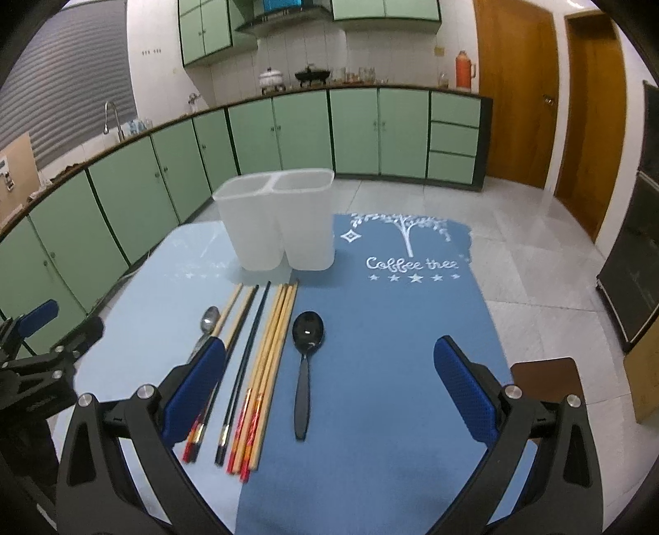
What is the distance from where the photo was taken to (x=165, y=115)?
160.7 centimetres

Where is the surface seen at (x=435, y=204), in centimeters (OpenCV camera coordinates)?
(70.4, -43.3, 155.4)

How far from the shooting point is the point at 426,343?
0.24m

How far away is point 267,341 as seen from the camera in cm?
26.0

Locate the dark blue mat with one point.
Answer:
(391,371)

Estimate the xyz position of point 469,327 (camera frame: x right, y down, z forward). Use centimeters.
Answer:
(15.8, 6.7, 25.0)

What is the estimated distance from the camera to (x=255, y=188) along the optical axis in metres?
0.33

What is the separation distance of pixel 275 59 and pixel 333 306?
8.591ft

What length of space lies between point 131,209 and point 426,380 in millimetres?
1654

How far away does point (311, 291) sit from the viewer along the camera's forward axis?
1.043ft

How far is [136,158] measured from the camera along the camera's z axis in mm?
1067

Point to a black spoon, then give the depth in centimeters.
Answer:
(308, 329), 25.4 centimeters

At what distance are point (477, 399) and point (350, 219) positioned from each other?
398mm

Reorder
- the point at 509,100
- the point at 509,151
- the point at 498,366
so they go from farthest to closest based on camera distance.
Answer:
the point at 509,151
the point at 509,100
the point at 498,366

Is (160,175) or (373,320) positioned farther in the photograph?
(160,175)

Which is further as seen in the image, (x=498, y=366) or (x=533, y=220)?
(x=533, y=220)

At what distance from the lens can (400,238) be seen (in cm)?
38.9

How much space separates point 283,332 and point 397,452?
171 mm

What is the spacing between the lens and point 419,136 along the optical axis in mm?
1569

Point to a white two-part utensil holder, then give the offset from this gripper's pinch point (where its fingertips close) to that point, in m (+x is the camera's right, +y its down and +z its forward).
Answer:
(276, 222), offset (-0.069, -0.095, 0.179)
